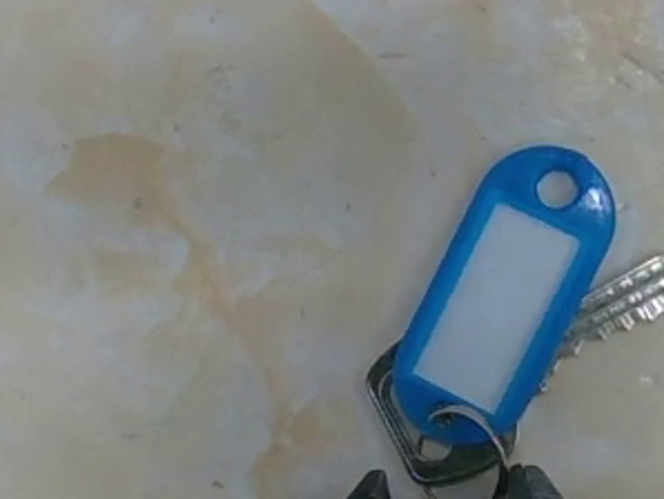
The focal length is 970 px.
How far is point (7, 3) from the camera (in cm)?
16.2
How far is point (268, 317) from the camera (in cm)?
15.8
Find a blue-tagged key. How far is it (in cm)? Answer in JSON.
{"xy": [533, 237], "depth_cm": 14.9}
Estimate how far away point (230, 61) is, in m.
0.157
